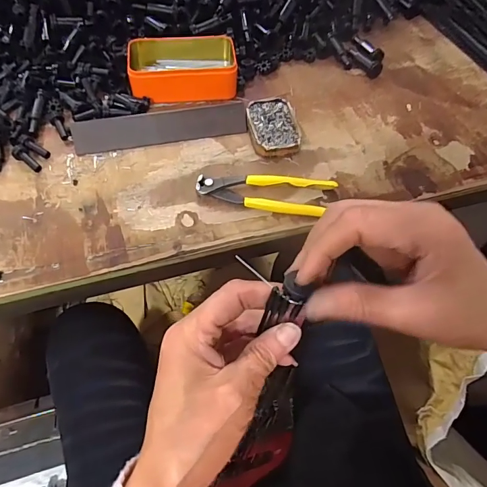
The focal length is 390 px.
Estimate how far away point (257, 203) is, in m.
0.458
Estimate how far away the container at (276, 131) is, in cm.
51.5
